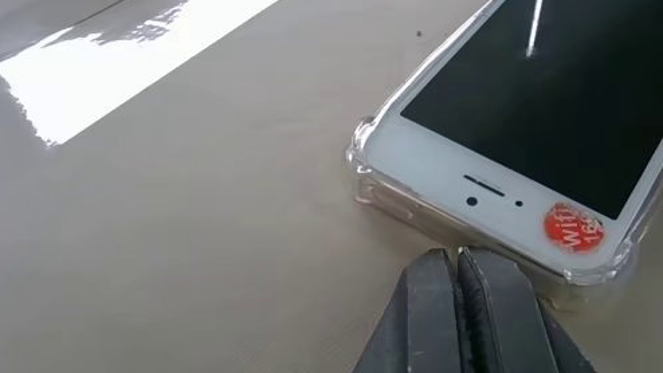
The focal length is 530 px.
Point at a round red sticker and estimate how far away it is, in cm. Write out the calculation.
Pixel: (572, 227)
Edges: (544, 216), (600, 244)
Size in the image = √((600 - 544)² + (244 - 216)²) = 63 px
Actual size ≈ 1.2 cm
Distance from the camera = focal length × actual size / size in the image = 530 × 1.2 / 63 = 10.1 cm
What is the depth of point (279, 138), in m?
0.125
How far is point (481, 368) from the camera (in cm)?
6.4
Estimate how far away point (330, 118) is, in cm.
12.9
